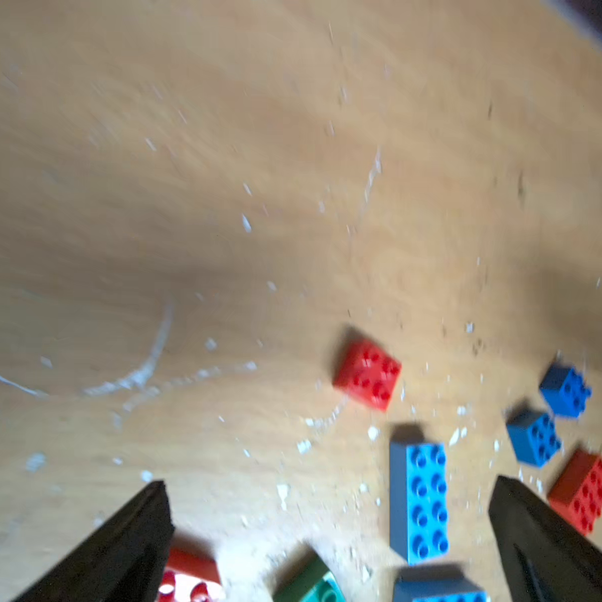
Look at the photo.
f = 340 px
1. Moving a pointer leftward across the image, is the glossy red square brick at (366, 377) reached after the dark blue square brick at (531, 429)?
Yes
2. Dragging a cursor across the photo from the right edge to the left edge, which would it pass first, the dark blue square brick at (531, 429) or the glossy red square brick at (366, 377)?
The dark blue square brick
